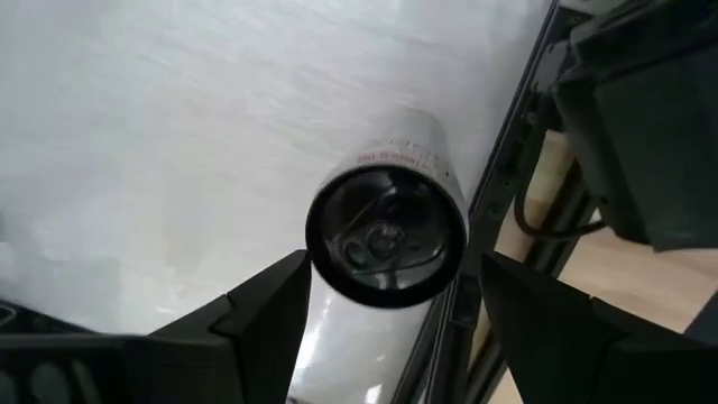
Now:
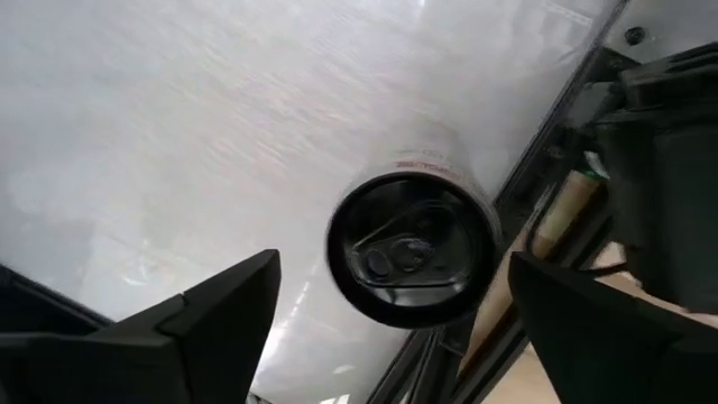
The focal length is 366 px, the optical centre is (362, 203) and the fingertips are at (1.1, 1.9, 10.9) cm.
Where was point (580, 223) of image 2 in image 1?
[570, 183]
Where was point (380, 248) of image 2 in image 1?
[357, 238]
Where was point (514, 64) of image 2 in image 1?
[483, 39]
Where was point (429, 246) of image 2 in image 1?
[401, 229]
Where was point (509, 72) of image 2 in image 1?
[480, 47]
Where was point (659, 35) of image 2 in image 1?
out of view
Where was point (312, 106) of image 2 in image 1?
[294, 114]
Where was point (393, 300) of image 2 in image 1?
[377, 284]
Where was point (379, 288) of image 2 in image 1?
[362, 276]
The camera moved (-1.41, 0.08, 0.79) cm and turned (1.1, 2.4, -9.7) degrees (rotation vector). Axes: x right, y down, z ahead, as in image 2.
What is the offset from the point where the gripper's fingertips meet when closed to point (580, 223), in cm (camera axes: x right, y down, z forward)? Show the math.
In image 1: (570, 183)
Lens distortion: small
Corrected for the turn = (570, 183) rotated by (-1.1, -2.4, 9.7) degrees = (550, 224)
Shift in x = 550 − 580 = -30 px
Pixels from centre = 550 − 362 = 188 px
Depth = (focal length × move right − pixels from centre × move ahead) ÷ shift = (366 × (-1.41) − 188 × 0.79) ÷ (-30) = (-516.06 − 148.52) ÷ (-30) = -664.58 ÷ (-30) = 22.2 cm
Right of the camera ≈ 13.4 cm
Down from the camera ≈ 1.3 cm
From the fingertips = (right, down, depth) − fingertips = (13.4, 1.3, 22.2) − (1.1, 1.9, 10.9) = (12.3, -0.6, 11.3) cm
Is that point where the fingertips would close? no
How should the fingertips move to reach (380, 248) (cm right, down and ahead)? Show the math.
In image 1: (357, 238)
Lens distortion: small
Corrected for the turn = (357, 238) rotated by (-1.1, -2.4, 9.7) degrees = (335, 242)
Shift in x = 335 − 380 = -45 px
Pixels from centre = 335 − 362 = -27 px
Depth = (focal length × move right − pixels from centre × move ahead) ÷ shift = (366 × (-1.41) − (-27) × 0.79) ÷ (-45) = (-516.06 − (-21.33)) ÷ (-45) = -494.73 ÷ (-45) = 11.0 cm
Right of the camera = (x − centre x) × depth ÷ focal length = (380 − 362) × 11.0 ÷ 366 = 0.5 cm
Down from the camera = (y − centre y) × depth ÷ focal length = (248 − 203) × 11.0 ÷ 366 = 1.4 cm
From the fingertips = (right, down, depth) − fingertips = (0.5, 1.4, 11.0) − (1.1, 1.9, 10.9) = (-0.6, -0.5, 0.1) cm
Is that point where the fingertips would close? yes
